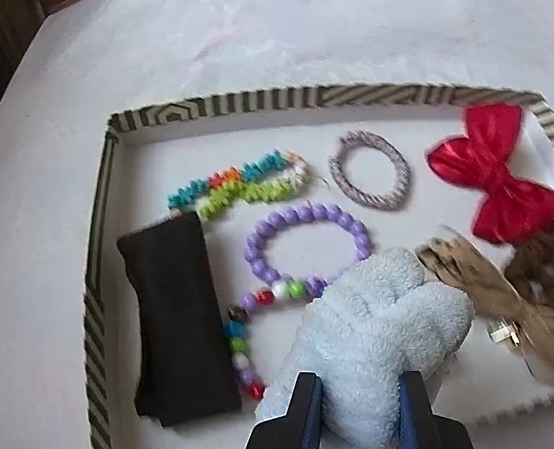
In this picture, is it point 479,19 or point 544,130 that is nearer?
point 544,130

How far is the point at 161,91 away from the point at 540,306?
31.8cm

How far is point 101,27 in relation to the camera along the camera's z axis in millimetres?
366

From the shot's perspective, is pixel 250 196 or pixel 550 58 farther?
pixel 550 58

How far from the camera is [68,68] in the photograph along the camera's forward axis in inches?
13.92

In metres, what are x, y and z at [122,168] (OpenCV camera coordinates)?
(-0.108, -0.040, 0.284)

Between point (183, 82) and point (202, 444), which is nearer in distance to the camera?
point (202, 444)

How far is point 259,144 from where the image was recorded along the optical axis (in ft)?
0.99

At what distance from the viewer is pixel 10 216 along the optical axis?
276mm

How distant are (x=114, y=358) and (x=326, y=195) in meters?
0.16

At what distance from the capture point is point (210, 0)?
36.1 cm

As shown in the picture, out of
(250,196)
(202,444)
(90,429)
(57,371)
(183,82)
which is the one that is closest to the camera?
(90,429)

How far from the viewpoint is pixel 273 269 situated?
0.802 feet

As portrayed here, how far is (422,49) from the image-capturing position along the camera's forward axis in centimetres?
35.2

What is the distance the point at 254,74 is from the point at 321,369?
0.28 m

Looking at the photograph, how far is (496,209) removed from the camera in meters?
0.26

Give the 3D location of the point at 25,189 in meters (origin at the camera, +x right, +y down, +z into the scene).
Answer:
(-0.193, -0.031, 0.287)

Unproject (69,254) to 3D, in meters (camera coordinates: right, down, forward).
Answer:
(-0.138, 0.016, 0.260)

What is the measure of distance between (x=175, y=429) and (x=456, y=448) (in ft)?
0.55

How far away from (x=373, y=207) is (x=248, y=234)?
8.2 cm

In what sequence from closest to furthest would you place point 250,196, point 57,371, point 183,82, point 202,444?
point 202,444 < point 57,371 < point 250,196 < point 183,82

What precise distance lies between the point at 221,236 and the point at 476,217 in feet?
0.54

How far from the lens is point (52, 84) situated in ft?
1.13
